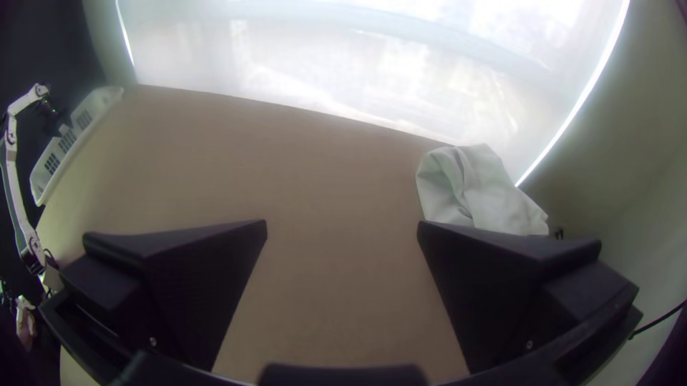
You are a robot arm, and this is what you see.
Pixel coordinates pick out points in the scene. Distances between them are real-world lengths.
Question: I want to know how far the spot at pixel x=316, y=268 is from the spot at pixel x=185, y=101. Roughly is fine. Write numbers in words.
Answer: fifty-eight centimetres

Question: Tell me how far into the scene the spot at pixel x=348, y=163 sits, measured from the camera. Roughly is fine. Write numbers in words.
Answer: forty-nine centimetres

Question: Determine whether the spot at pixel x=185, y=101 is positioned at a distance of less than 88 centimetres from the camera. Answer yes or no.
Answer: yes

